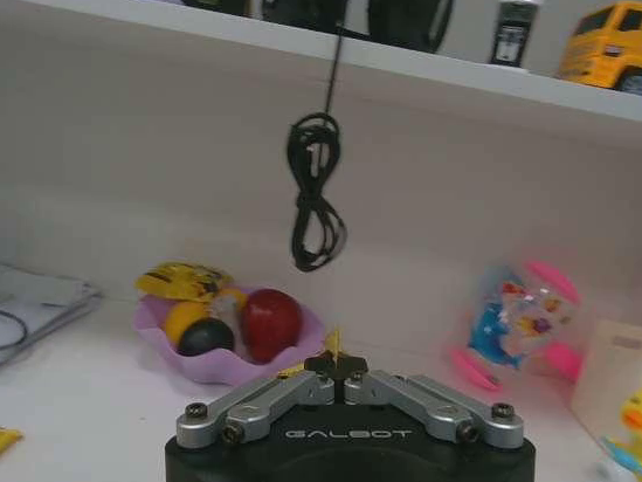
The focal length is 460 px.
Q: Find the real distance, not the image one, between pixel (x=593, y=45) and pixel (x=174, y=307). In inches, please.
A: 19.6
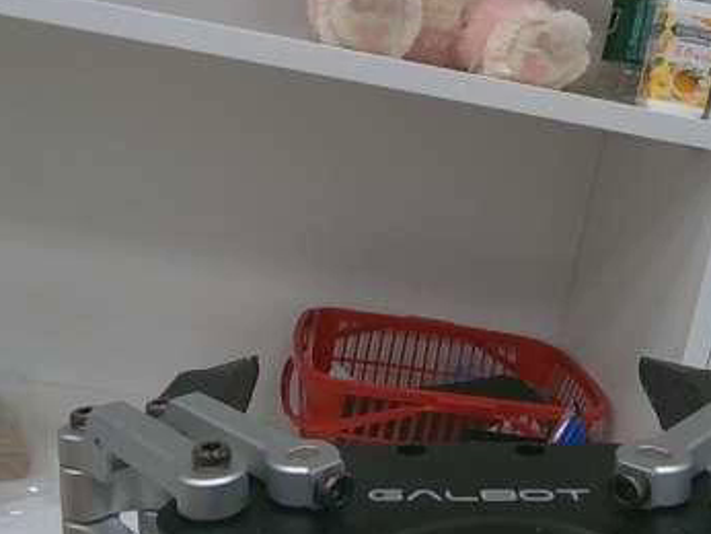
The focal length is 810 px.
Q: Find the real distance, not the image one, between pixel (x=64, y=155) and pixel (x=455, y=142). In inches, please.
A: 13.7
